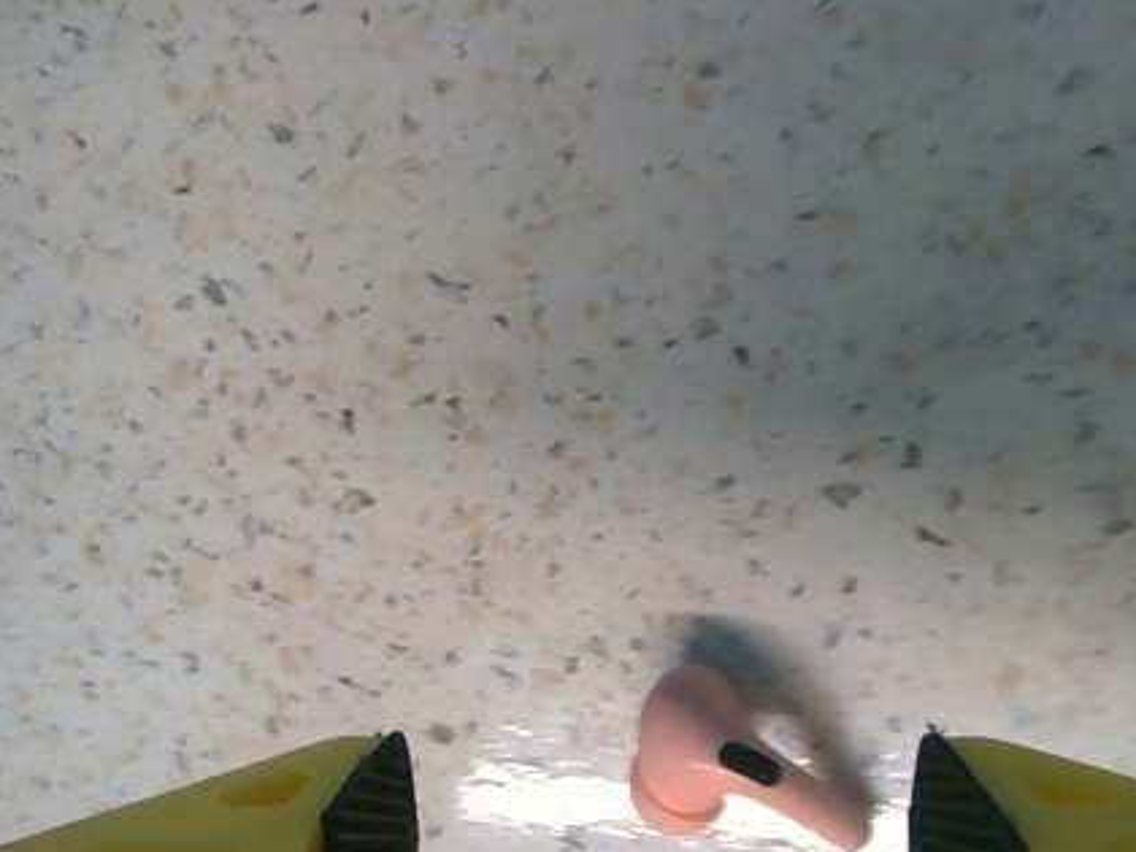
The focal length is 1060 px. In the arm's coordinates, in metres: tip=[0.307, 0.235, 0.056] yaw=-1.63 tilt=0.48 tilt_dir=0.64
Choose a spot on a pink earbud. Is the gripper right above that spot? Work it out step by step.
Pink earbud: at (710, 761)
Spot straight below the gripper: (773, 630)
Error right in the image ≈ -0.006 m
Error up in the image ≈ -0.014 m
Image right, in the arm's axes = (cos(yaw), sin(yaw)) = (cos(-1.63), sin(-1.63)) = (-0.059, -0.998)
Image up, in the arm's axes = (-sin(yaw), cos(yaw)) = (0.998, -0.059)
Move = error right × image right + error up × image up = -0.006 × (-0.059, -0.998) + (-0.014) × (0.998, -0.059) = (-0.014, 0.007) m
Target = tip + move = (0.307, 0.235) + (-0.014, 0.007) = (0.293, 0.242) m
Distance to move = √((-0.014)² + 0.007²) = 0.016 m
Lined up (within 0.02 m)? 0.016 < 0.02, so yes
